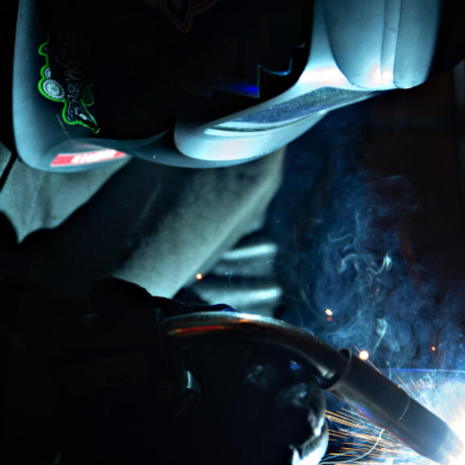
1. Need the torch nozzle seen at <394, 410>'s length.
About 9.3 cm.
2. depth from camera for the welding torch seen at <330, 377>
About 50.2 cm.
3. dist the torch nozzle seen at <394, 410> to the leather glove seen at <220, 418>?
About 11.1 cm.
4. How much is the width of the torch nozzle seen at <394, 410>?
About 2.7 cm.
5. How far off is the torch nozzle seen at <394, 410> from whoever took this picture?
About 51.1 cm.
